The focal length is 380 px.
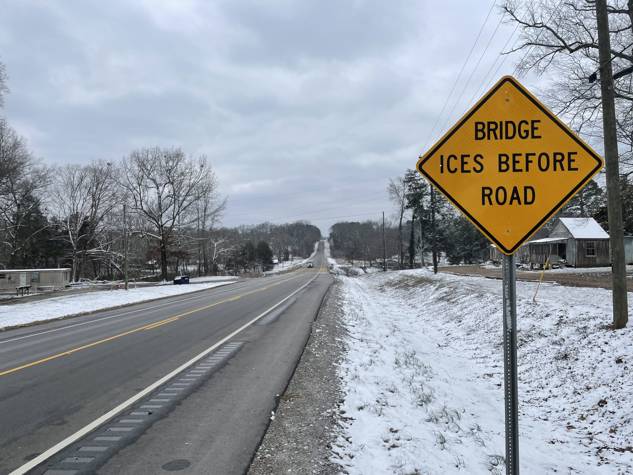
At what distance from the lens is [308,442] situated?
413 cm

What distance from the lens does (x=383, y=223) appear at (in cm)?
5112

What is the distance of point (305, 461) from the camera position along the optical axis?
3764mm

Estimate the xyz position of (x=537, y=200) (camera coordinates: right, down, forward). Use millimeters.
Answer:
(1533, -260, 2602)

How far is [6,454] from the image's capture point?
3887 mm

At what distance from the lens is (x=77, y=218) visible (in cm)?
4566

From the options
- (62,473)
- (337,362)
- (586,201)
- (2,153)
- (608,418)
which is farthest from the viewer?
(586,201)

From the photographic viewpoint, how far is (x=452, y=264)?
195 feet

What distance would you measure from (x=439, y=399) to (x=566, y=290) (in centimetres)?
1045

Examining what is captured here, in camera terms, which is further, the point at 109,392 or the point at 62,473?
the point at 109,392

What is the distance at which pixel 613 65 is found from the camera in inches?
371

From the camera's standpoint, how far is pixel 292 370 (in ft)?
22.8

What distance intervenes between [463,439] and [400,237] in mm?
49073

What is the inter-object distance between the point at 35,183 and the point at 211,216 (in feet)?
74.3

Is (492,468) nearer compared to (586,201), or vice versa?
(492,468)

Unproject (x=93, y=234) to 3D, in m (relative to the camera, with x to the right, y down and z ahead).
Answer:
(-27.86, -0.32, 46.84)

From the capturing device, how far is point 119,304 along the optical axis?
19188mm

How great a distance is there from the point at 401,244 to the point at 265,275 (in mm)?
23657

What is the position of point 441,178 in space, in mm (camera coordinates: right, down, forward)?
(921, -434, 2764)

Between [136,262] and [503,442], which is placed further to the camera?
[136,262]

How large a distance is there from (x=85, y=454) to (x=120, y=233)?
174 feet

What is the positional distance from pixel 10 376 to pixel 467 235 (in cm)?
5748

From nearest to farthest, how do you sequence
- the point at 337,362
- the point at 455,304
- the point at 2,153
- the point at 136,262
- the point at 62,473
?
the point at 62,473, the point at 337,362, the point at 455,304, the point at 2,153, the point at 136,262
